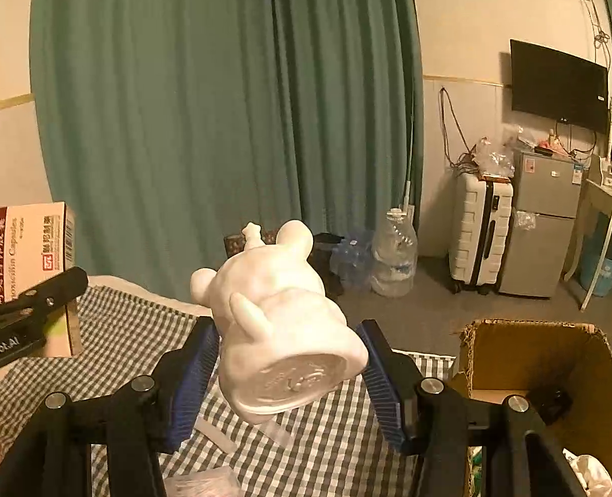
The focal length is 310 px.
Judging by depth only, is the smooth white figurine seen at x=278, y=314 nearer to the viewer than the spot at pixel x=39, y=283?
yes

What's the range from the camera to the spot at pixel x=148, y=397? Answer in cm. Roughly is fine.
It's about 7cm away.

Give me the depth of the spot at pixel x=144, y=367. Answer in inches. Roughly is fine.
Somewhere near 19in.

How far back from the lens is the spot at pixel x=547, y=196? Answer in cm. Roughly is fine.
120cm or so.

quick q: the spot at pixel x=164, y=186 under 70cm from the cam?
no

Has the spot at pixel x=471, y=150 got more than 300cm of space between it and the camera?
no

